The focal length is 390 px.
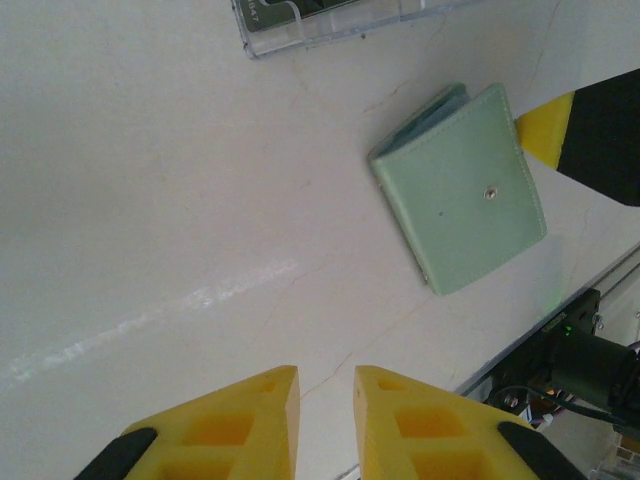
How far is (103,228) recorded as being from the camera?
13.6 centimetres

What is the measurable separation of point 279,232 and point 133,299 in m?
0.066

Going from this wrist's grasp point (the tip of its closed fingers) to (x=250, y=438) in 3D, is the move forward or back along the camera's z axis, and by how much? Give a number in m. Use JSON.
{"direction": "back", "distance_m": 0.033}

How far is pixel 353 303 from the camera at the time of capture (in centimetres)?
21.9

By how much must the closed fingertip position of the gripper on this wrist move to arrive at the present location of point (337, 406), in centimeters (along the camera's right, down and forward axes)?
(0.8, 6.4, 13.7)

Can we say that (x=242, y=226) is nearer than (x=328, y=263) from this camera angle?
Yes

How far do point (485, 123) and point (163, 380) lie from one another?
0.191m

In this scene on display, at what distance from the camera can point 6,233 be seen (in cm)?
12.1

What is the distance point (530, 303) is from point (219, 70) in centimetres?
33.3

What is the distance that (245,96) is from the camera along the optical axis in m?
0.156

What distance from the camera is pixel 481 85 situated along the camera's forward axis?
243mm

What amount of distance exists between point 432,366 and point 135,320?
0.210 meters

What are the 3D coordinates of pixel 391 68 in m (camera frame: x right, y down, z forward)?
(0.036, -0.086, 0.197)

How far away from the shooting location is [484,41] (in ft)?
0.773

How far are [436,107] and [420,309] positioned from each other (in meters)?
0.126

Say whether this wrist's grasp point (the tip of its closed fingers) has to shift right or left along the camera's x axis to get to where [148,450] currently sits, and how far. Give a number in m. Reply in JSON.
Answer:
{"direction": "left", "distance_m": 0.027}

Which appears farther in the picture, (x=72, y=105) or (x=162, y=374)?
(x=162, y=374)

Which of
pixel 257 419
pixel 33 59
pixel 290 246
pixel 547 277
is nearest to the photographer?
pixel 257 419

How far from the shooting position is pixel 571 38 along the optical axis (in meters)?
0.295

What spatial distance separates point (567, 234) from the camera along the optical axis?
370 millimetres

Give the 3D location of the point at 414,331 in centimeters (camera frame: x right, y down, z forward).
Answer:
(6.2, 6.1, 25.9)

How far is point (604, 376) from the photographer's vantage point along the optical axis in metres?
0.342

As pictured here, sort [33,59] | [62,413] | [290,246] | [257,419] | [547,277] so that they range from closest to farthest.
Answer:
1. [257,419]
2. [33,59]
3. [62,413]
4. [290,246]
5. [547,277]

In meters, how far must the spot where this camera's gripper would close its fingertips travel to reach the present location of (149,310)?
0.090

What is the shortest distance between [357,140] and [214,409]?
15.2cm

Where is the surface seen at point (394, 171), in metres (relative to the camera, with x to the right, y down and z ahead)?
(0.036, -0.033, 0.193)

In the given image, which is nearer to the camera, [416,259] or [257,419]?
[257,419]
